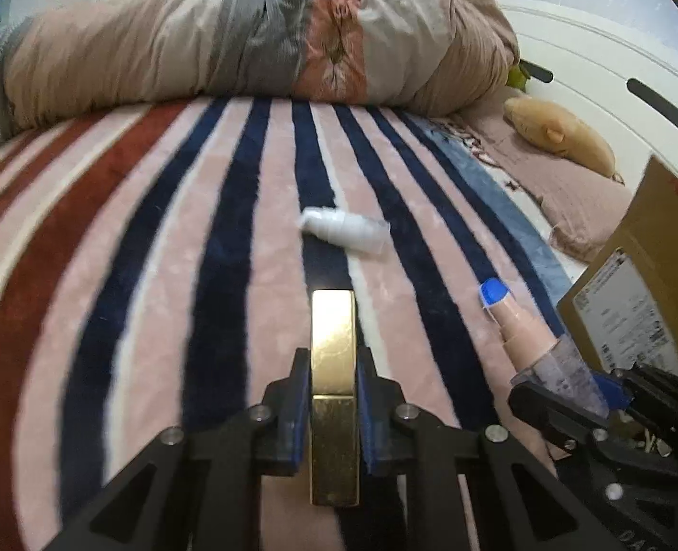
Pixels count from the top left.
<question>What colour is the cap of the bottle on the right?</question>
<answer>Blue</answer>
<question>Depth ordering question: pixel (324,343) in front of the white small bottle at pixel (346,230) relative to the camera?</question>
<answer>yes</answer>
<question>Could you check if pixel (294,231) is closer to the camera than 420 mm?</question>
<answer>yes</answer>
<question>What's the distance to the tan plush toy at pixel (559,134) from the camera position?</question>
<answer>about 345 mm</answer>
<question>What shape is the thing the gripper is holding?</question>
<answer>A long rectangular block</answer>
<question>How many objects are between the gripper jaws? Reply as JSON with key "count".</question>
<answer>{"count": 1}</answer>
